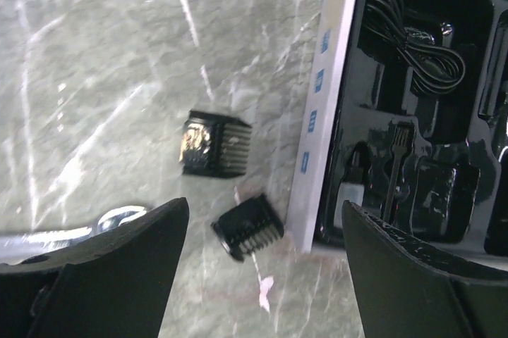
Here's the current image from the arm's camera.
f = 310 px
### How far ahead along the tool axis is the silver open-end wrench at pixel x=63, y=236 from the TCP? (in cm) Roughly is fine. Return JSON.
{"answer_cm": 2}

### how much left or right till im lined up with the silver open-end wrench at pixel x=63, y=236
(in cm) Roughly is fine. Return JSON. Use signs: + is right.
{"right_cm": -15}

